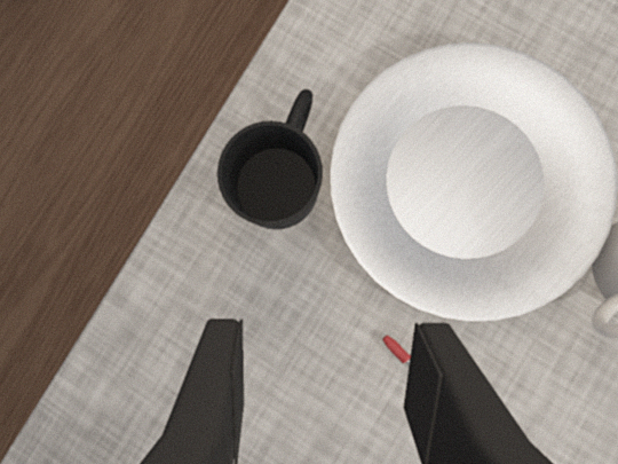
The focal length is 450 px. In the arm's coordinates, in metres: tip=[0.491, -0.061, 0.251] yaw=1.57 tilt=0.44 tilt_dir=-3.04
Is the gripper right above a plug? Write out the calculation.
Plug: at (396, 348)
Spot straight below the gripper: (308, 275)
Error right in the picture ≈ 0.068 m
Error up in the picture ≈ -0.055 m
Picture right, in the arm's axes = (cos(yaw), sin(yaw)) = (cos(1.57), sin(1.57)) = (0.001, 1.000)
Picture up, in the arm's axes = (-sin(yaw), cos(yaw)) = (-1.000, 0.001)
Move = error right × picture right + error up × picture up = 0.068 × (0.001, 1.000) + (-0.055) × (-1.000, 0.001) = (0.055, 0.068) m
Target = tip + move = (0.491, -0.061) + (0.055, 0.068) = (0.546, 0.007) m
Distance to move = √(0.055² + 0.068²) = 0.087 m
Lined up (within 0.02 m)? 0.087 ≥ 0.02, so no
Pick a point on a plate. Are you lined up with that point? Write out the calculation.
Plate: at (474, 181)
Spot straight below the gripper: (308, 275)
Error right in the picture ≈ 0.132 m
Error up in the picture ≈ 0.078 m
Picture right, in the arm's axes = (cos(yaw), sin(yaw)) = (cos(1.57), sin(1.57)) = (0.001, 1.000)
Picture up, in the arm's axes = (-sin(yaw), cos(yaw)) = (-1.000, 0.001)
Move = error right × picture right + error up × picture up = 0.132 × (0.001, 1.000) + 0.078 × (-1.000, 0.001) = (-0.078, 0.132) m
Target = tip + move = (0.491, -0.061) + (-0.078, 0.132) = (0.413, 0.071) m
Distance to move = √((-0.078)² + 0.132²) = 0.153 m
Lined up (within 0.02 m)? 0.153 ≥ 0.02, so no
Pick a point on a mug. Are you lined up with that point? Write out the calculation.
Mug: at (272, 170)
Spot straight below the gripper: (308, 275)
Error right in the picture ≈ -0.031 m
Error up in the picture ≈ 0.086 m
Picture right, in the arm's axes = (cos(yaw), sin(yaw)) = (cos(1.57), sin(1.57)) = (0.001, 1.000)
Picture up, in the arm's axes = (-sin(yaw), cos(yaw)) = (-1.000, 0.001)
Move = error right × picture right + error up × picture up = -0.031 × (0.001, 1.000) + 0.086 × (-1.000, 0.001) = (-0.086, -0.031) m
Target = tip + move = (0.491, -0.061) + (-0.086, -0.031) = (0.405, -0.092) m
Distance to move = √((-0.086)² + (-0.031)²) = 0.091 m
Lined up (within 0.02 m)? 0.091 ≥ 0.02, so no
